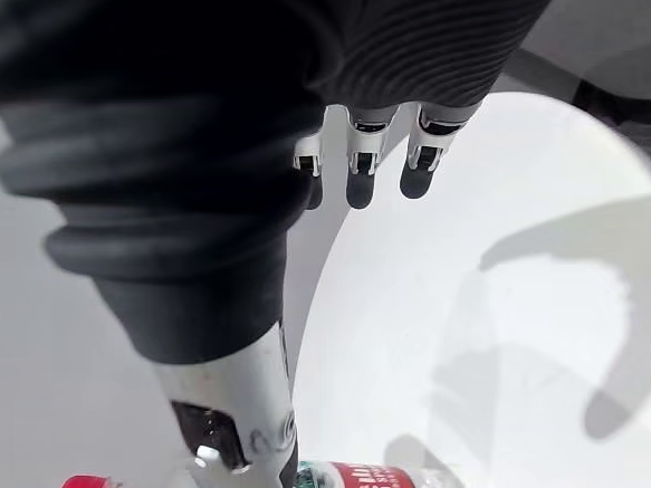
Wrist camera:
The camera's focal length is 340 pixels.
Depth reading at the spot at [616, 441]?
About 11.8 cm.
Depth reading at the spot at [383, 379]?
About 29.4 cm.
Depth reading at the spot at [267, 463]?
About 6.4 cm.
Depth reading at the spot at [400, 55]?
About 6.8 cm.
Depth reading at the spot at [448, 350]?
About 22.2 cm.
Depth reading at the spot at [159, 170]?
About 4.2 cm.
What's the distance from my viewpoint to the spot at [279, 317]?
The depth is 6.1 cm.
